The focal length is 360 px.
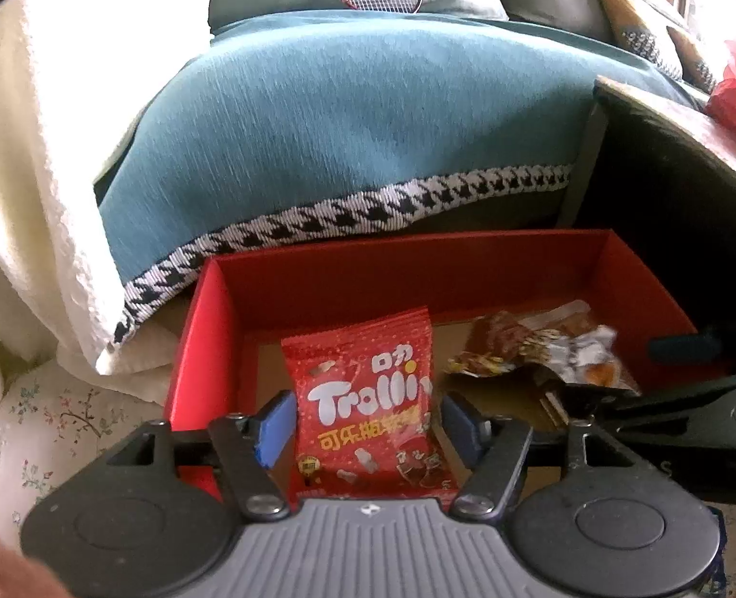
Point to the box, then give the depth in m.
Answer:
[207,327], 0.172 m

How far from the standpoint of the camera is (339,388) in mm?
141

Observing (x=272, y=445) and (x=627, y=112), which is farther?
(x=627, y=112)

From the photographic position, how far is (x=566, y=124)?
22.9 cm

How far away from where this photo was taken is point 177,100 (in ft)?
0.530

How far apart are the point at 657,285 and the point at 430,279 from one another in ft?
0.517

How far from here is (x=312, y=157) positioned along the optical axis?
173 millimetres

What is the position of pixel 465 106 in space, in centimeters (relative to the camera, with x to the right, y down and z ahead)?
(6.0, -12.0, 19.3)

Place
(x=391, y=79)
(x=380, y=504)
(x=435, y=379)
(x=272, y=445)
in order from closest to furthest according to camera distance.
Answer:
(x=380, y=504), (x=272, y=445), (x=391, y=79), (x=435, y=379)

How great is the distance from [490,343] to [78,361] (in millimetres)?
294

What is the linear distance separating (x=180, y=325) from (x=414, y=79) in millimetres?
219

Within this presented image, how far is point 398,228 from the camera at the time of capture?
199 mm

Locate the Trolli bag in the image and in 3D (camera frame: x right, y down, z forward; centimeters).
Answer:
[367, 395], at (0.0, 3.9, 13.9)

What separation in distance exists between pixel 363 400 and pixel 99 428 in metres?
0.184

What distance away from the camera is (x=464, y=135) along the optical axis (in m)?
0.201

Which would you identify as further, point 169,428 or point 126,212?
point 126,212

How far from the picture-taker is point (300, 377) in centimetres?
14.3

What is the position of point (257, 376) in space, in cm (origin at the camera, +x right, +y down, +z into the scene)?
(-6.9, 4.8, 21.2)

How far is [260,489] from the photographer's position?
0.205ft

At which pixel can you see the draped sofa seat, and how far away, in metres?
[347,126], 0.174 metres
